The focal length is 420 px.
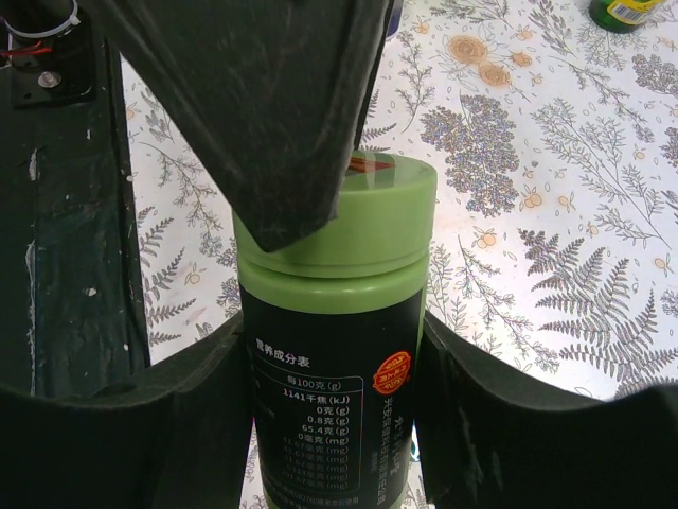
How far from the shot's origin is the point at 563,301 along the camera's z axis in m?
0.315

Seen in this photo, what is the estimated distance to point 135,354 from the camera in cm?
29.0

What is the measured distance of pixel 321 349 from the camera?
0.092 m

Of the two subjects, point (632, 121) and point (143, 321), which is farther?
point (632, 121)

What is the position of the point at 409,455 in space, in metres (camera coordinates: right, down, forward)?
(0.021, 0.059, 0.124)

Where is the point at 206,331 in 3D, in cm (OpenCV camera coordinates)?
(-9.5, 5.1, 29.6)

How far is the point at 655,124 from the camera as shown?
38.8cm

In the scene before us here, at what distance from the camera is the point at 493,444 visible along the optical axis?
0.065 metres

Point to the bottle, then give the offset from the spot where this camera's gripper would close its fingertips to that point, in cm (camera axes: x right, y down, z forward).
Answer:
[337,228], offset (0.1, -2.5, -6.8)

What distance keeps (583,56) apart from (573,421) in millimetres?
491

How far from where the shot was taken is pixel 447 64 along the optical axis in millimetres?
408

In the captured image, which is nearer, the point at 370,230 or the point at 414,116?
the point at 370,230

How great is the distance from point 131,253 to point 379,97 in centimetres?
25.6

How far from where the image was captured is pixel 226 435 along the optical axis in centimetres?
9.9

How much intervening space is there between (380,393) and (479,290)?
237 millimetres

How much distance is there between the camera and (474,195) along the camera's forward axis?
349 mm

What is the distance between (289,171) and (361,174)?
0.034 metres

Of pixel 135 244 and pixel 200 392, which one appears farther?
pixel 135 244
